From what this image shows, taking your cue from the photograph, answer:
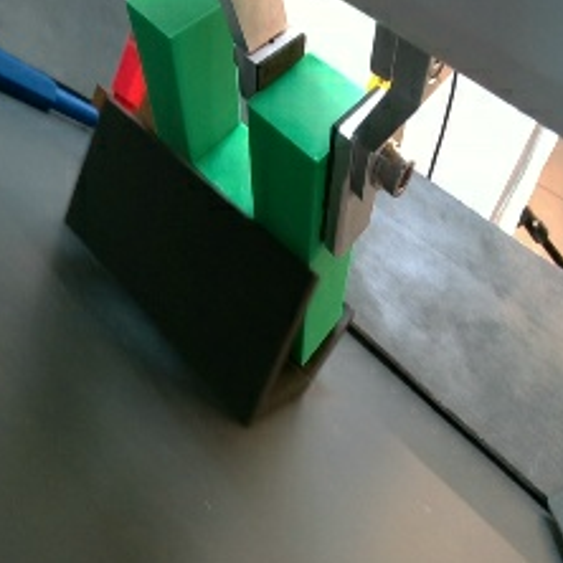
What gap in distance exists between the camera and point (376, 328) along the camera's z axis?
0.365 metres

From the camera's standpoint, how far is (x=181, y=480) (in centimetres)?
10.5

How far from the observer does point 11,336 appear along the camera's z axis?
0.356ft

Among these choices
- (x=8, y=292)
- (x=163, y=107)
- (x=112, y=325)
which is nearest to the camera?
(x=8, y=292)

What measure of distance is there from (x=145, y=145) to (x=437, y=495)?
0.612 ft

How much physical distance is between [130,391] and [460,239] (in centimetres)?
39.0

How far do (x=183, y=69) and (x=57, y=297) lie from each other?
7.9 cm

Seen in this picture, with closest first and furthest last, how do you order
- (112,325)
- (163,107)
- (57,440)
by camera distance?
(57,440) → (112,325) → (163,107)

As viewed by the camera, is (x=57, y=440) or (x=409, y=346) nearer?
(x=57, y=440)

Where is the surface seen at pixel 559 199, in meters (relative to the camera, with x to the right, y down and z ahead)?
(3.170, -0.706, 4.481)

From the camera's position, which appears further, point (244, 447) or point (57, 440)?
point (244, 447)

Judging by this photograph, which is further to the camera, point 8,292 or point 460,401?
point 460,401

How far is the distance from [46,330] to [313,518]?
93 mm

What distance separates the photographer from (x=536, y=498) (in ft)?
1.012

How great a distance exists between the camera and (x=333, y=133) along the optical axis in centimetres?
11.3

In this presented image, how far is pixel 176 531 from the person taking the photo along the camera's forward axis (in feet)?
0.303

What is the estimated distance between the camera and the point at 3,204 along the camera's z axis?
16.4 centimetres

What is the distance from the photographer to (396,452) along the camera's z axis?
8.33 inches

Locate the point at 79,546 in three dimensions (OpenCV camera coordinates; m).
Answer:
(-0.039, 0.039, 0.077)

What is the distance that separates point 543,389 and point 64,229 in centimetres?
37.8

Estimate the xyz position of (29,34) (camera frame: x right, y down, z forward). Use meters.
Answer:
(-0.261, -0.192, 0.403)

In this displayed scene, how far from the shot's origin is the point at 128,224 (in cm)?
17.1

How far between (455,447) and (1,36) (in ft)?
1.593
